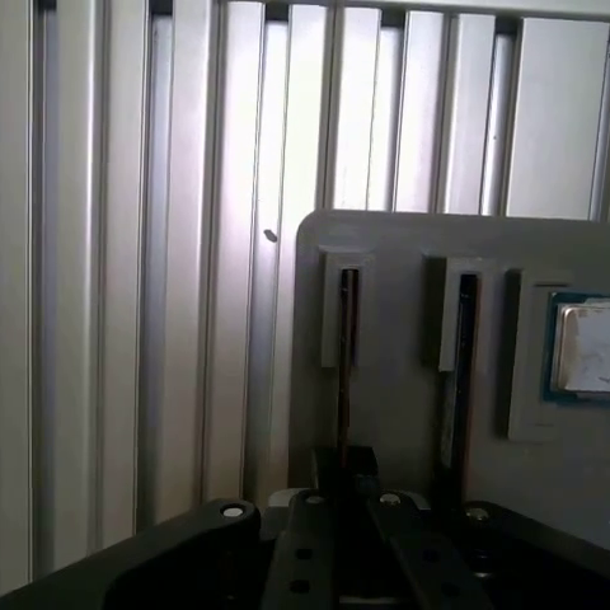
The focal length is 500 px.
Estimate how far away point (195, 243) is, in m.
0.178
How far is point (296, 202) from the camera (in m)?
0.176
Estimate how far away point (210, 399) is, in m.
0.183
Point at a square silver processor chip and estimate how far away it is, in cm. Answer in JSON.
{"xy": [601, 350], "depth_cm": 16.3}
